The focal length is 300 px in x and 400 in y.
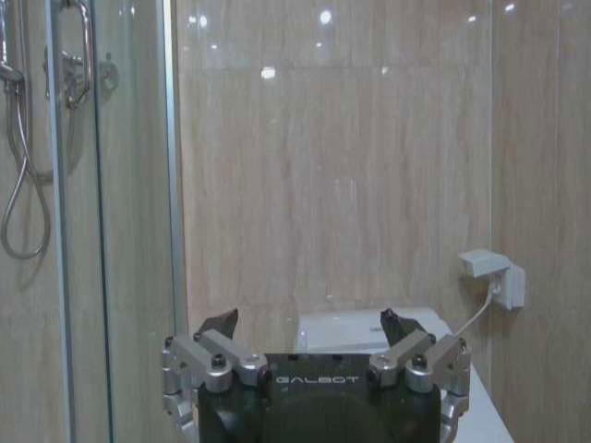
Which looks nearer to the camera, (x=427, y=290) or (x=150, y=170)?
(x=150, y=170)

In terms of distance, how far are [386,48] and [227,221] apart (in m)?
0.711

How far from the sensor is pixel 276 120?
1045mm

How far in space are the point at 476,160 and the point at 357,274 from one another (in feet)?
1.706

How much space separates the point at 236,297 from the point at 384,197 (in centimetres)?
57.9

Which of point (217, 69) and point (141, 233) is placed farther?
point (217, 69)

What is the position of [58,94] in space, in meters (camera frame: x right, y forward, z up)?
(-0.454, 0.576, 0.189)

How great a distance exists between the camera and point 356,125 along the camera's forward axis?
104.2 centimetres

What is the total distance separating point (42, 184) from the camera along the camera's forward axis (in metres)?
1.030

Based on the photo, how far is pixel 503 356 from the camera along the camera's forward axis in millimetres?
1011

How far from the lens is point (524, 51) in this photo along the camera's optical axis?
2.968ft

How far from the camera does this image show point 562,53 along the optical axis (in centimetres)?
78.6

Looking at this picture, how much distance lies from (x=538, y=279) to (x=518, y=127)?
13.93 inches

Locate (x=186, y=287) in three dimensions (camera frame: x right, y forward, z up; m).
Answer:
(-0.382, 1.046, -0.160)

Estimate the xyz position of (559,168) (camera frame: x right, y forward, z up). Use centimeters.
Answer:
(70.7, 79.6, 11.6)

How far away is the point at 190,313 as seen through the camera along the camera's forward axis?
3.431 feet

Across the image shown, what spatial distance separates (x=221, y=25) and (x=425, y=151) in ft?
2.582

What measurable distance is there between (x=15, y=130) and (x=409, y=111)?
1.322m

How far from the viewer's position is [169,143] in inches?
39.57

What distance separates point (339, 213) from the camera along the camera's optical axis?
1.051 metres

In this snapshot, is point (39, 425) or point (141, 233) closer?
point (141, 233)
